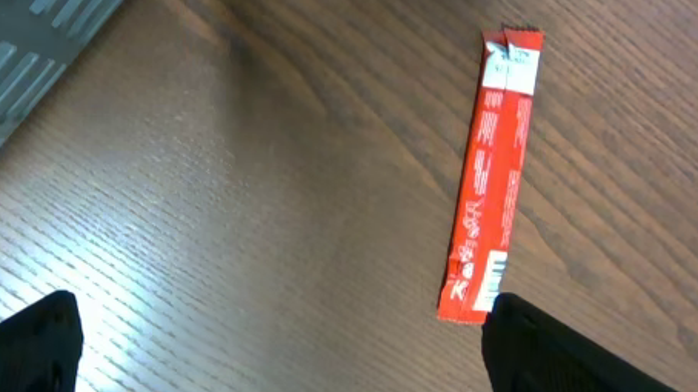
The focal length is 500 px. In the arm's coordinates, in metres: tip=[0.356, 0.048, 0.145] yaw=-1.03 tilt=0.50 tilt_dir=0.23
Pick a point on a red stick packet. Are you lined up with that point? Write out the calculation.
Red stick packet: pixel (512, 45)
Spot straight below the gripper: (225, 217)
Offset right in the picture ≈ 0.150 m
Offset up in the picture ≈ 0.090 m
Picture right, in the arm's axes = (cos(yaw), sin(yaw)) = (cos(-1.03), sin(-1.03)) = (0.515, -0.857)
Picture up, in the arm's axes = (-sin(yaw), cos(yaw)) = (0.857, 0.515)
Move = offset right × picture right + offset up × picture up = 0.150 × (0.515, -0.857) + 0.090 × (0.857, 0.515) = (0.154, -0.082) m
Goal = tip + move = (0.356, 0.048) + (0.154, -0.082) = (0.510, -0.034) m
Length of the move = √(0.154² + (-0.082)²) = 0.174 m
Lined up (within 0.02 m)? 0.174 ≥ 0.02, so no
